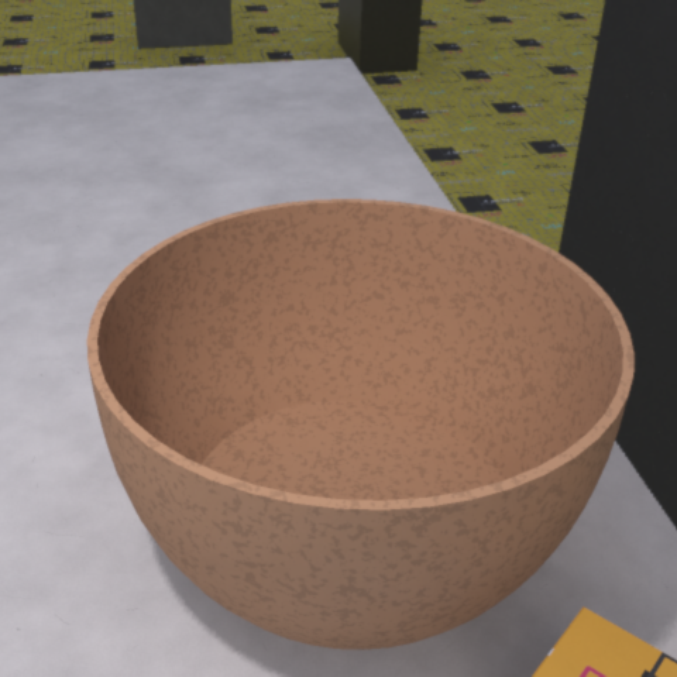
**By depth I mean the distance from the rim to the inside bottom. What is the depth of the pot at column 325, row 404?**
approx. 5 inches

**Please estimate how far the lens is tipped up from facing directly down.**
approx. 55 degrees

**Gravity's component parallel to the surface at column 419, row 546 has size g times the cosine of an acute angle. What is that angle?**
approx. 3 degrees

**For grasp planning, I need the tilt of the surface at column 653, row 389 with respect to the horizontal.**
approx. 90 degrees

